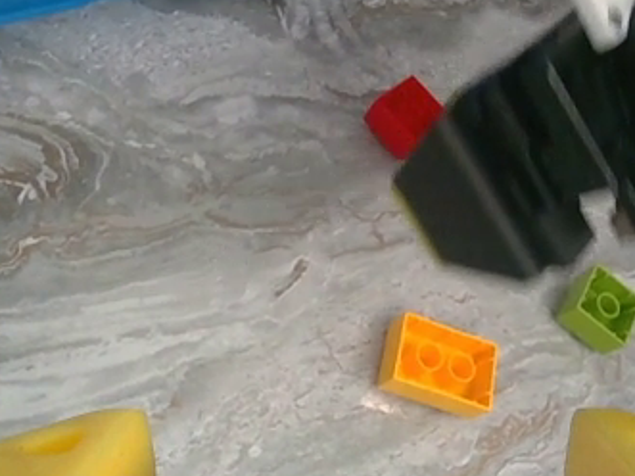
measured depth of pixel <332, 139>: 0.394 metres
estimated depth of pixel <553, 413>: 0.372 metres
Distance (pixel <135, 133>, pixel <511, 379>): 0.217 metres
camera depth of pixel <511, 379>: 0.372 metres
closer: pixel <482, 344> or pixel <346, 39>: pixel <482, 344>
3D dist pixel <305, 135> to pixel <482, 344>: 0.137 metres
pixel <135, 133> distance to camera: 0.359 metres
